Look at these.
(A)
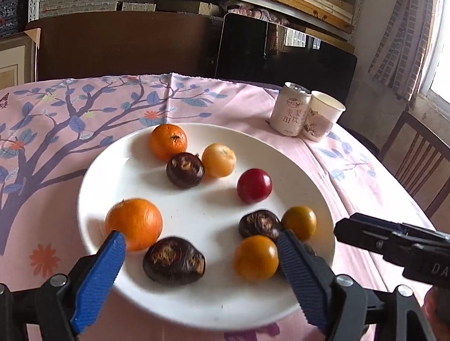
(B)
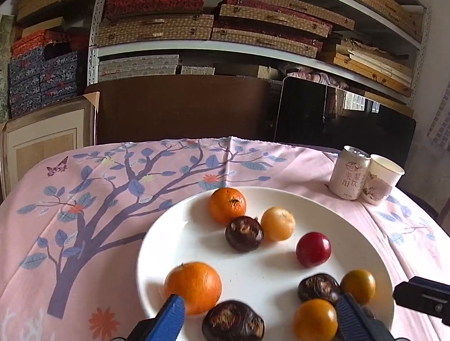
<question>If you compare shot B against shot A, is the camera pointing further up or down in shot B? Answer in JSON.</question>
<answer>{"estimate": "up"}</answer>
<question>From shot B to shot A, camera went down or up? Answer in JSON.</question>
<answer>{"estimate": "down"}</answer>
